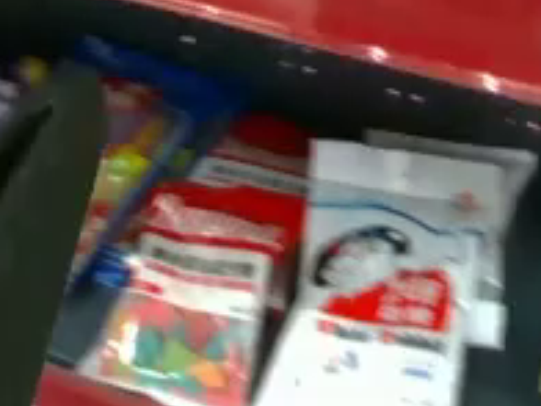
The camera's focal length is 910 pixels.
So how far away from us is the surface at column 155, row 42 in this picture? No need to be exact. Reply in plain English. Maybe 81 cm.
Find the real distance, not the image one, between the surface at column 155, row 42 and the surface at column 285, row 161. No need to be exact. Reply in plain English. About 17 cm apart.
Q: distance between the surface at column 122, row 208 and the surface at column 197, row 288? No need to be exact. Reply in plain English. Best guess: 11 cm.
What's the depth to the surface at column 285, row 161? No need to be exact. Reply in plain English. The camera is 76 cm from the surface at column 285, row 161.
Is the camera closer to the surface at column 197, row 288 than to the surface at column 37, row 62? Yep.
Estimate depth: the surface at column 122, row 208. No need to be exact. Reply in plain English. Looks like 73 cm.
Does the surface at column 368, row 12 or the surface at column 514, row 338 sit farther from the camera? Reply in plain English. The surface at column 514, row 338 is more distant.
Report the point-to-point distance between the surface at column 37, row 62 and the surface at column 514, row 338. No need to be exact. Reply in plain English. It comes to 51 cm.
